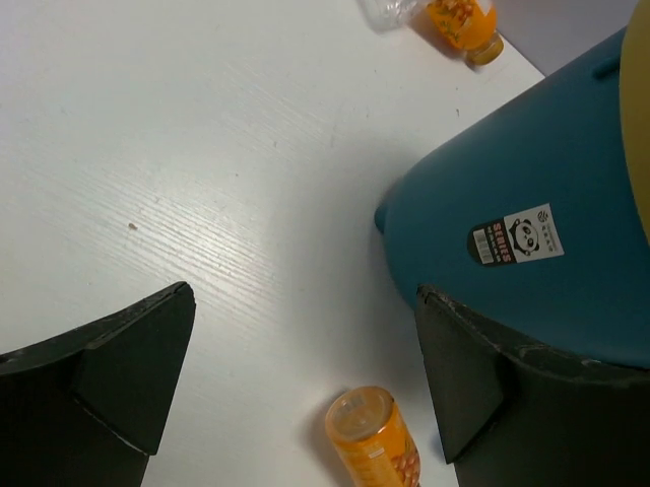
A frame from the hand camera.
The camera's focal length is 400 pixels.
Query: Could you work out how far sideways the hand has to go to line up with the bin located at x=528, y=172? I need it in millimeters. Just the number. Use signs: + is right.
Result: 128
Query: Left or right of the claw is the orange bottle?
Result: right
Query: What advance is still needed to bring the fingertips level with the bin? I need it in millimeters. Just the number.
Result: 100
